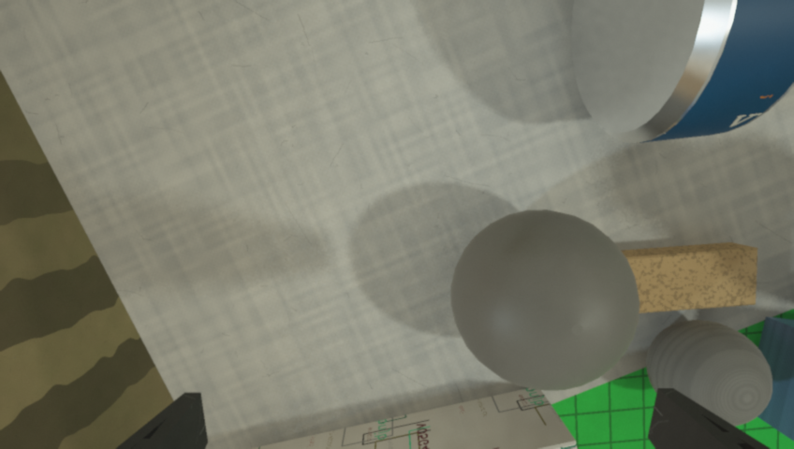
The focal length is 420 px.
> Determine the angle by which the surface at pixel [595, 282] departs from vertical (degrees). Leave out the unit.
66
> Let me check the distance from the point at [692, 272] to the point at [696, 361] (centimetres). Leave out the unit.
3.7
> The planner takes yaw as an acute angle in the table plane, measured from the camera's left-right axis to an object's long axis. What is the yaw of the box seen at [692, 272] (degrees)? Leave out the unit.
4
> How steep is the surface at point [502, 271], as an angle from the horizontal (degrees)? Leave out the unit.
50
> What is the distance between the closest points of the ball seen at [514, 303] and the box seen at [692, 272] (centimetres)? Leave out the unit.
1.0
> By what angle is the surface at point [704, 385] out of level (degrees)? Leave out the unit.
37
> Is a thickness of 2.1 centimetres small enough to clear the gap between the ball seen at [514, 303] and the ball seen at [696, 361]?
Yep
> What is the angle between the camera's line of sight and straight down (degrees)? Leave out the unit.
7
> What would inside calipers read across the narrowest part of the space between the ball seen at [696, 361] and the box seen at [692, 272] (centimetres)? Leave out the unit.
0.5
